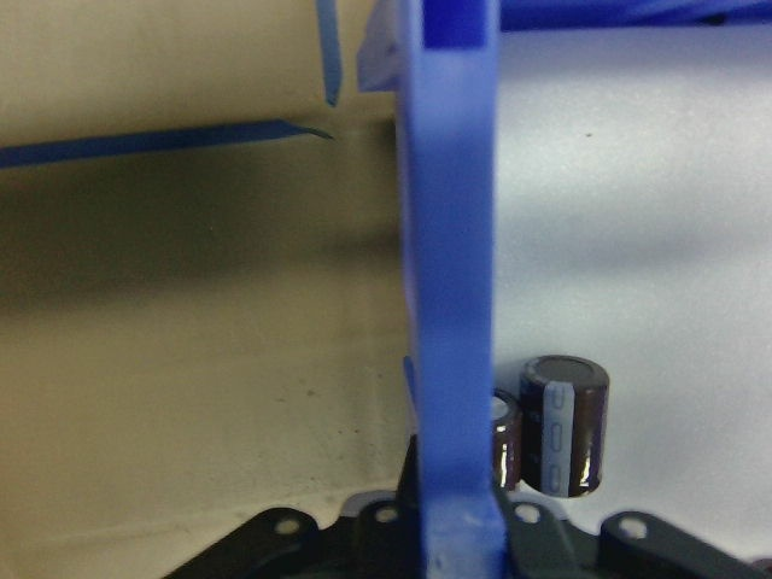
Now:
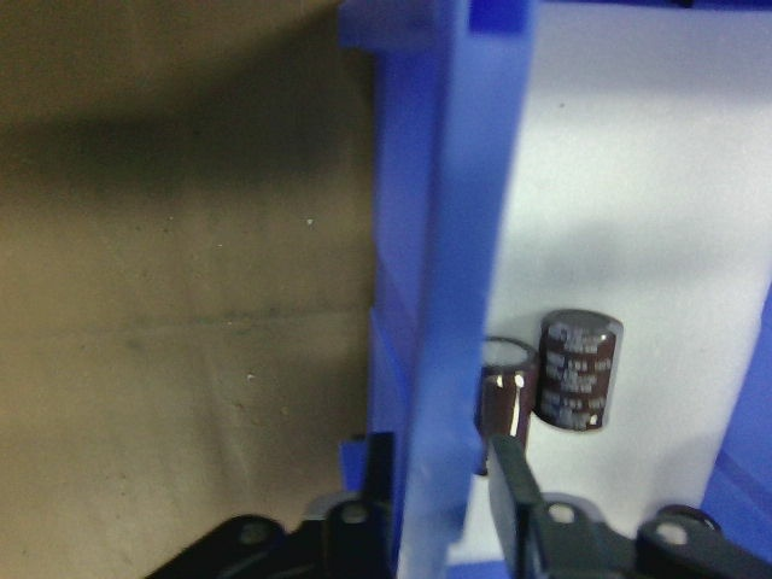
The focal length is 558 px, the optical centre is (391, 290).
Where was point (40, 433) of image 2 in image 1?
hidden
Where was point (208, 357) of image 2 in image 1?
hidden
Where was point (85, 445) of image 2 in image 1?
hidden
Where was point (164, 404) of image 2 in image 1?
hidden
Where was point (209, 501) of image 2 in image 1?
out of view
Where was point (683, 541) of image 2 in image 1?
on the gripper
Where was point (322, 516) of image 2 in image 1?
on the gripper
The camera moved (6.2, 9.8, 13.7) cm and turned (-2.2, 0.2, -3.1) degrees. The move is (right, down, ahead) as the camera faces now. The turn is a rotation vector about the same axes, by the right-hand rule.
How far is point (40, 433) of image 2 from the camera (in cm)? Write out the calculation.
In image 1: hidden, so can't triangulate
Estimated depth ≈ 24.7 cm
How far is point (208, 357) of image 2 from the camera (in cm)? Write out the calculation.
In image 1: hidden, so can't triangulate
Estimated depth ≈ 24.5 cm
